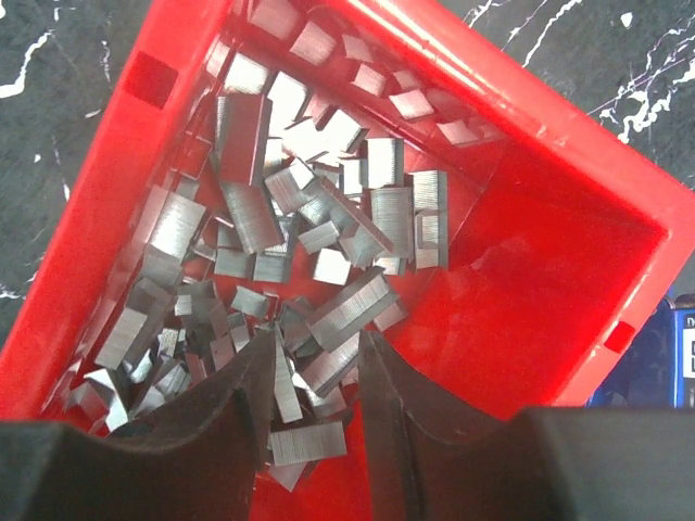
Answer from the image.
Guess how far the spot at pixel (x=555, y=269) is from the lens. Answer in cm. Looks like 12.6cm.
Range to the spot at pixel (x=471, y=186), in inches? Around 6.7in.
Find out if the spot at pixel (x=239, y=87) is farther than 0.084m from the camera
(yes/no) Yes
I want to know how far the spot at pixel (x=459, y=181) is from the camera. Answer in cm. The depth is 16.9cm.
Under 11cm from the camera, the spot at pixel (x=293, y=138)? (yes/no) No
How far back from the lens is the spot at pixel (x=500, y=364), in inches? The spot at pixel (x=500, y=364) sits about 5.1in away.
